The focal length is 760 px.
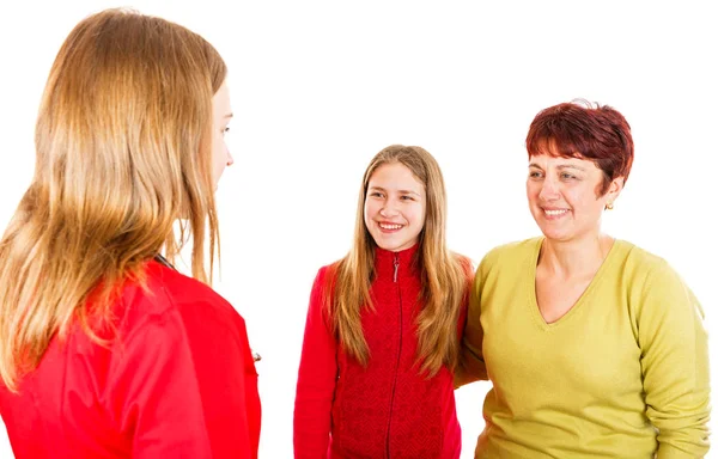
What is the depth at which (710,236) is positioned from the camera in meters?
2.95

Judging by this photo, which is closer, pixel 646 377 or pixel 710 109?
pixel 646 377

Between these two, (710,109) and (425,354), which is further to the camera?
(710,109)

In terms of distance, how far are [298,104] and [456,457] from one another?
5.23 ft

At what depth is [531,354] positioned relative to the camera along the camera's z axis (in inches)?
70.6

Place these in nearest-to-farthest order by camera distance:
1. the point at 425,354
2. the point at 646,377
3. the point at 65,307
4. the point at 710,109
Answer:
the point at 65,307 < the point at 646,377 < the point at 425,354 < the point at 710,109

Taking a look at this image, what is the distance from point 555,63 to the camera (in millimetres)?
3033

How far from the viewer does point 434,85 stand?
10.3ft

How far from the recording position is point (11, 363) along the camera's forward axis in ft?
3.36

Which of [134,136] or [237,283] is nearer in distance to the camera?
[134,136]

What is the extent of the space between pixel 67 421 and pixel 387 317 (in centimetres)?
125

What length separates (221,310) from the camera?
100 cm

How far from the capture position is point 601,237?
72.6 inches

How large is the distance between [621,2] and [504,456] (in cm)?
190

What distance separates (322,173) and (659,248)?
1370 millimetres

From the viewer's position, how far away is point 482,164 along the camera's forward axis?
311 cm

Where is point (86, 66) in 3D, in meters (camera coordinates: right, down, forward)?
(-0.36, -0.22, 1.01)

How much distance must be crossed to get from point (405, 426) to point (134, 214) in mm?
1290

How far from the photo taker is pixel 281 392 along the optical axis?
3193 mm

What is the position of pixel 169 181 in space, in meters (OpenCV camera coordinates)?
(-0.25, -0.06, 1.01)

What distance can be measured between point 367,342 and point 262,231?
1.13m

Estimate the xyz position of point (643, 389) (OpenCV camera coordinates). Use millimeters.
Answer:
(647, 363, 1737)

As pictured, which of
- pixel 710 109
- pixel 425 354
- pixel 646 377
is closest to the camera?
pixel 646 377
